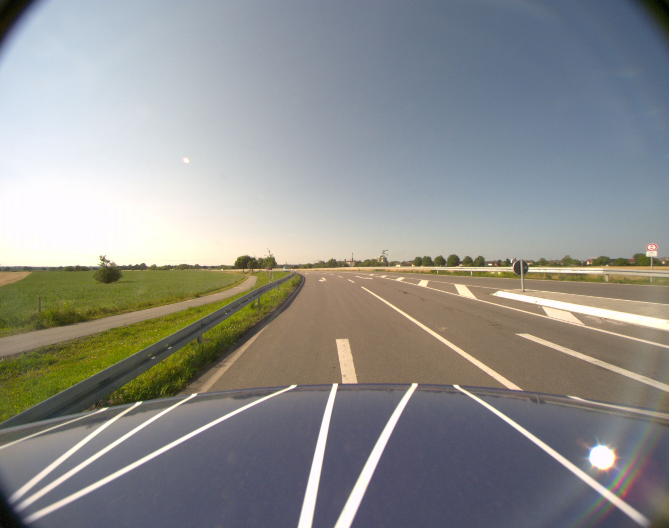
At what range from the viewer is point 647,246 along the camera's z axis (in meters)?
19.3

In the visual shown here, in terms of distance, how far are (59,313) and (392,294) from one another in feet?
50.0

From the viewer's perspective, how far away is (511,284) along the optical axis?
13600 mm

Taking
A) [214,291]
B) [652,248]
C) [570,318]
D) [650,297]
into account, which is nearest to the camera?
[570,318]

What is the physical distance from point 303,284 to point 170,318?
8791mm

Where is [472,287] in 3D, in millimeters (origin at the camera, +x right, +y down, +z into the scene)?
(7722, 1156, 13268)

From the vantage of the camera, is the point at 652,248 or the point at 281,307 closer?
the point at 281,307

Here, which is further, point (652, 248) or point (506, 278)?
point (652, 248)

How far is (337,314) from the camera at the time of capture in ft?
25.1

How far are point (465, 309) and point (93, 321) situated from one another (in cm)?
1665

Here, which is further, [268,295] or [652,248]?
[652,248]

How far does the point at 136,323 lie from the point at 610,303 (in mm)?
17792

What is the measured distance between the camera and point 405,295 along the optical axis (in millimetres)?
10980

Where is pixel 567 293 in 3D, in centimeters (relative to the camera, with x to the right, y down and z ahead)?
(981, 113, 993)

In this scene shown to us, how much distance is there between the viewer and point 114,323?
1107 cm

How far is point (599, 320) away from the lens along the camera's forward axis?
576 centimetres

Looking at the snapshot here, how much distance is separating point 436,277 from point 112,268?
69.9m

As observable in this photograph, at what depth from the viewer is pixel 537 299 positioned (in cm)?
814

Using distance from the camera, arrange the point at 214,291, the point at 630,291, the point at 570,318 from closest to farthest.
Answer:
1. the point at 570,318
2. the point at 630,291
3. the point at 214,291

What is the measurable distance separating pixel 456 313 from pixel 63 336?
45.6 feet

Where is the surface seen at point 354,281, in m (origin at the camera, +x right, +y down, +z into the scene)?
(1.49, 1.21, 18.57)

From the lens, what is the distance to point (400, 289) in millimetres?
13135

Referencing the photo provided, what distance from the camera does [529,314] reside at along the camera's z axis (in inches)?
267
